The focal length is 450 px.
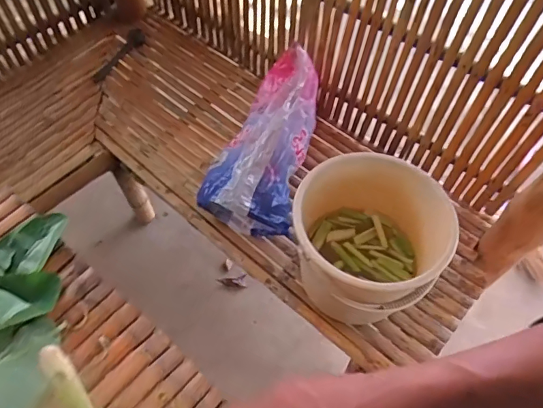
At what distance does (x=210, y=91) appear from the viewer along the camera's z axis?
1452 mm

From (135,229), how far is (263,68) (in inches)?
27.95

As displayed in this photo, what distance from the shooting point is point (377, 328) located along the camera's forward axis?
1.039 m

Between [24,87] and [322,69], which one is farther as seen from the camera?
[24,87]

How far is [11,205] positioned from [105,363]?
1.149ft

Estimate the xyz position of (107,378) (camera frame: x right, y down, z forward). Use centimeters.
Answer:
(-23.0, 24.5, 63.7)

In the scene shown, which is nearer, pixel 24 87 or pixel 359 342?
pixel 359 342

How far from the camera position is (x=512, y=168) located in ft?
3.595

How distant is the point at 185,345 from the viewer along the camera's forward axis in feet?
4.781

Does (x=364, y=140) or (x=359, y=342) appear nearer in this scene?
(x=359, y=342)

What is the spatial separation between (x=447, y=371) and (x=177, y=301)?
125.7 centimetres

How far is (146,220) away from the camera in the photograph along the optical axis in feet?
5.280

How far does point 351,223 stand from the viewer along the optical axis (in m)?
1.060

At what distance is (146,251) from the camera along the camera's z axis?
1597 millimetres

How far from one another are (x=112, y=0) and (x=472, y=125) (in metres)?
1.257

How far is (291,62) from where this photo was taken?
122.5 centimetres

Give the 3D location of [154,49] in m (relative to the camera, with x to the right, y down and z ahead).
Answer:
(-0.399, -0.529, 1.552)

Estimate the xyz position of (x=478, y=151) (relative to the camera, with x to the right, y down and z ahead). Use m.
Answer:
(0.513, -0.129, 1.122)

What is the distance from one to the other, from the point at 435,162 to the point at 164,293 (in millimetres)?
952

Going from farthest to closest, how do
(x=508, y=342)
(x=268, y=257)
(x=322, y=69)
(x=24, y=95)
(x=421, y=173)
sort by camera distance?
1. (x=24, y=95)
2. (x=322, y=69)
3. (x=268, y=257)
4. (x=421, y=173)
5. (x=508, y=342)

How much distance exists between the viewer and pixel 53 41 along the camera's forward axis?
1.538 metres

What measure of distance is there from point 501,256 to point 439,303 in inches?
8.95

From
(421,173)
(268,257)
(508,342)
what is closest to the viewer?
(508,342)
